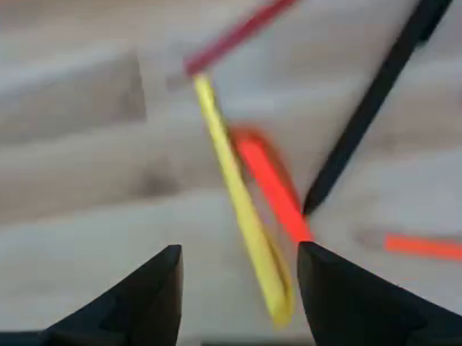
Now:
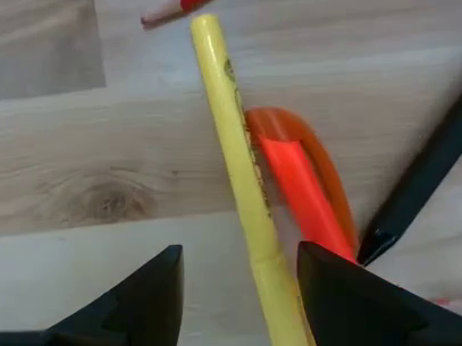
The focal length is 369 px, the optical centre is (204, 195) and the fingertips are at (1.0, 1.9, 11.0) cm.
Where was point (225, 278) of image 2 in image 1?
[223, 233]
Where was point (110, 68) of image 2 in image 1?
[149, 109]
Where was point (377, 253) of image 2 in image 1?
[312, 208]
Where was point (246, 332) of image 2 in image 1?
[238, 268]
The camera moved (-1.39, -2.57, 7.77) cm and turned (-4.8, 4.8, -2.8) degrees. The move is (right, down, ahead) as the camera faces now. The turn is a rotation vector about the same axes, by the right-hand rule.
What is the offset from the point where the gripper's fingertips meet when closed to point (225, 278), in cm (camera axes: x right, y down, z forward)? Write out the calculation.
In image 1: (223, 233)
Lens distortion: small
Without the rotation = (223, 233) rotated by (4.8, -4.8, 2.8) degrees = (191, 202)
Disparity in y = 202 - 278 = -76 px
Pixels from centre = 202 - 195 = 7 px
Depth = (focal length × move down - pixels from centre × move ahead) / disparity = (369 × (-2.57) - 7 × 7.77) / (-76) = (-948.33 - 54.39) / (-76) = -1002.72 / (-76) = 13.2 cm
Right of the camera = (x - centre x) × depth / focal length = (225 - 204) × 13.2 / 369 = 0.8 cm
Down from the camera = (y - centre y) × depth / focal length = (278 - 195) × 13.2 / 369 = 3.0 cm
Offset = (right, down, depth) - fingertips = (0.8, 3.0, 13.2) - (1.0, 1.9, 11.0) = (-0.2, 1.1, 2.2) cm
If I closed now, would that point be between the fingertips? no
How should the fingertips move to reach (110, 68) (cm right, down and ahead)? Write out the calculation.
In image 1: (149, 109)
Lens distortion: small, but the point shifts too little to triangulate reliably
Estimated depth ≈ 11.5 cm
Right of the camera = (x - centre x) × depth / focal length = (110 - 204) × 11.5 / 369 = -2.9 cm
Down from the camera = (y - centre y) × depth / focal length = (68 - 195) × 11.5 / 369 = -4.0 cm
Offset = (right, down, depth) - fingertips = (-2.9, -4.0, 11.5) - (1.0, 1.9, 11.0) = (-3.9, -5.9, 0.5) cm
If I closed now, would that point be between the fingertips? no
